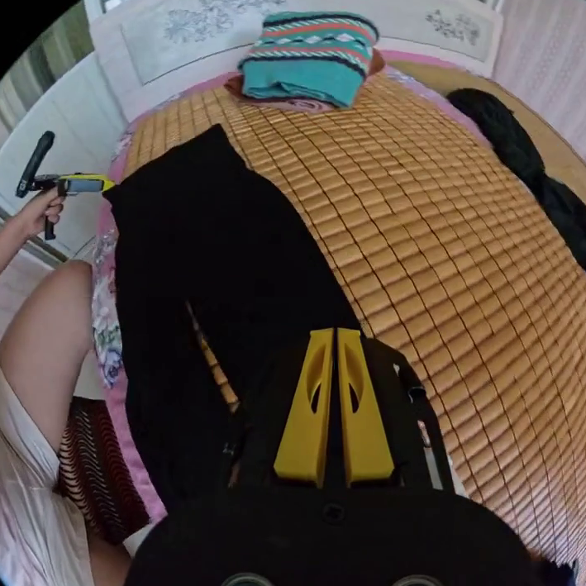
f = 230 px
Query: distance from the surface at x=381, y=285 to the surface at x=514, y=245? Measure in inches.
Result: approx 9.1 inches
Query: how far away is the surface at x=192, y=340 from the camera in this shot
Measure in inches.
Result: Maybe 9.0 inches.
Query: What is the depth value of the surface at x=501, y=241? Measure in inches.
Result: Somewhere near 9.3 inches.
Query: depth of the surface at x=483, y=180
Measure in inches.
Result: Depth: 11.2 inches.
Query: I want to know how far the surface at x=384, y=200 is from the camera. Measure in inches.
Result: It's 10.8 inches away.
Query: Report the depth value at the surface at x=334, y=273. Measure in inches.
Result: Depth: 9.5 inches.
